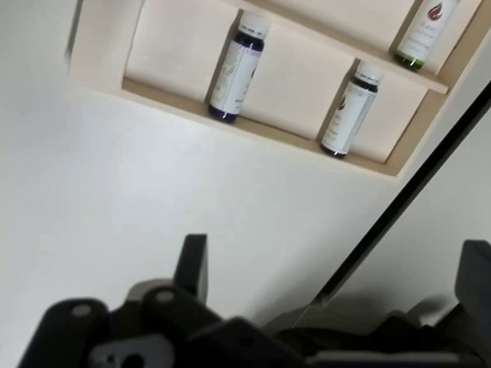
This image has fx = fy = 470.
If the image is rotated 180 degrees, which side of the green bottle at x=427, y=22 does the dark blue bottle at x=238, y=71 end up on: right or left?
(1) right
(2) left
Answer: (1) right
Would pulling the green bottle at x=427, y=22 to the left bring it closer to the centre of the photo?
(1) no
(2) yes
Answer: (2) yes
